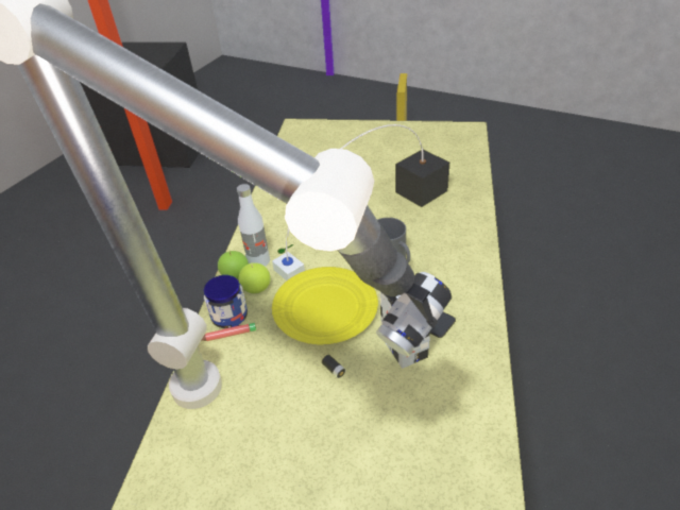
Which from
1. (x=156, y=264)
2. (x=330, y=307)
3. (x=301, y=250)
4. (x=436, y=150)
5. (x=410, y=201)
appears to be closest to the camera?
(x=156, y=264)

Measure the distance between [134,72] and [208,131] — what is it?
112 mm

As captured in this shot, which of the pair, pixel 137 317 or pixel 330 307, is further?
pixel 137 317

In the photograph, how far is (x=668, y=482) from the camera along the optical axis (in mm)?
1688

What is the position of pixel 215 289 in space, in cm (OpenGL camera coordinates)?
(-27.9, -7.7, -124.6)

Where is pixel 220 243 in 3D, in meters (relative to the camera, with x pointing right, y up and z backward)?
(-0.571, 0.053, -2.662)

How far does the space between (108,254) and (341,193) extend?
2.353 m

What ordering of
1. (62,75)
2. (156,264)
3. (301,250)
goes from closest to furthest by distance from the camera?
1. (62,75)
2. (156,264)
3. (301,250)

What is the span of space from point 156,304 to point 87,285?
1.743m

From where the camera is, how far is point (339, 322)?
1.277m

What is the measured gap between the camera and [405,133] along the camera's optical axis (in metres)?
1.904

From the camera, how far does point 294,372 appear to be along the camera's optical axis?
1.184m

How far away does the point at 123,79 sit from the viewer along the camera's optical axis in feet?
2.058

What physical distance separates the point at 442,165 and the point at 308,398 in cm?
77.3

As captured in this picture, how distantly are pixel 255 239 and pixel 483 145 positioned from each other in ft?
2.860

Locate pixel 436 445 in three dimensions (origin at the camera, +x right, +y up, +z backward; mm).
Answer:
(179, -356, -1040)

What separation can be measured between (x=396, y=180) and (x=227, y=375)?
752mm

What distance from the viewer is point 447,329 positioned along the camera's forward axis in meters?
1.238

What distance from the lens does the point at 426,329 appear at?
2.675ft

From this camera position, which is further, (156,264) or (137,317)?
(137,317)

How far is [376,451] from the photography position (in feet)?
3.410

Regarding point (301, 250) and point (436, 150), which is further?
point (436, 150)

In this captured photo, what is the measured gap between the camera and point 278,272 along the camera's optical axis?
140.6cm
